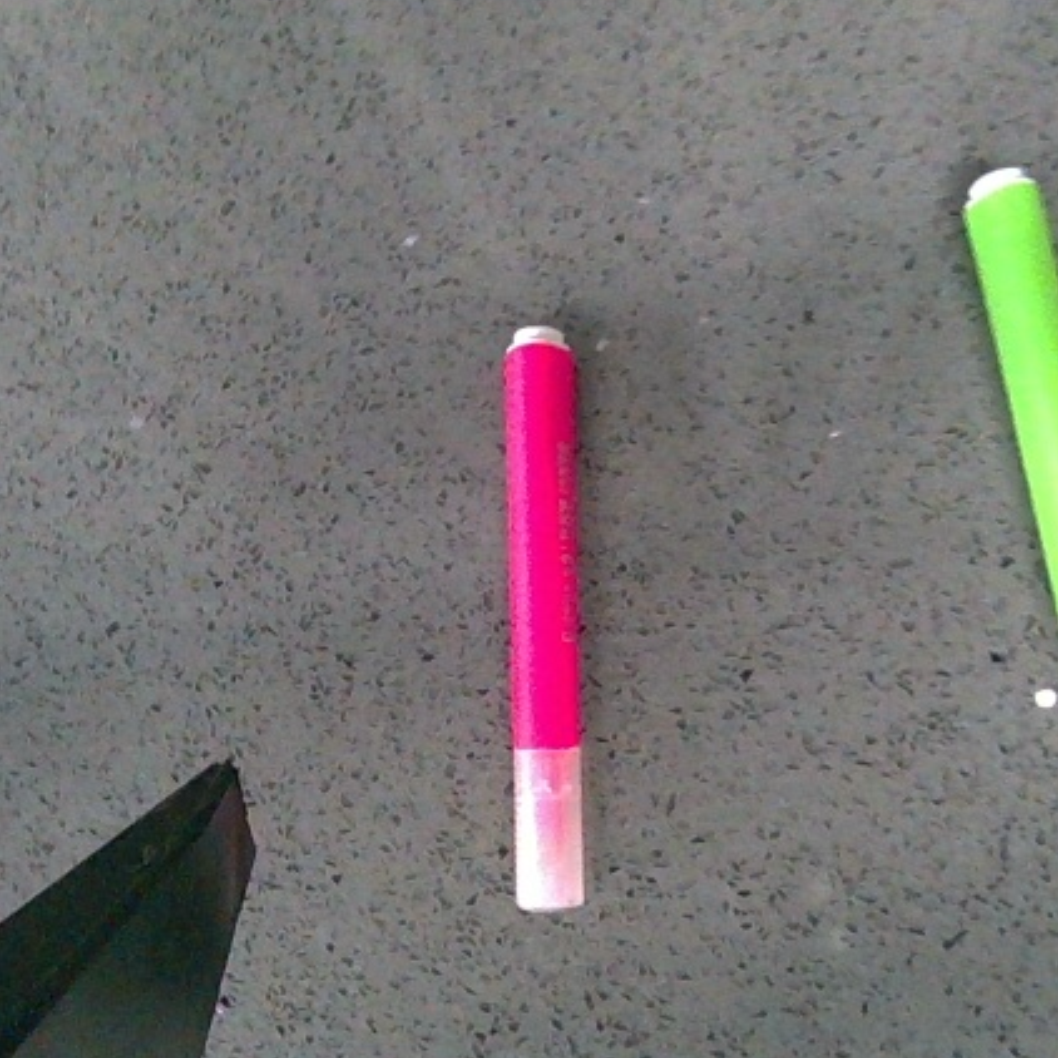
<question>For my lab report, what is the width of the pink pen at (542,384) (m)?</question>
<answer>roughly 0.015 m</answer>
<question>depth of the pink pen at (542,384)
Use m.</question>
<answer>Somewhere near 0.228 m.</answer>
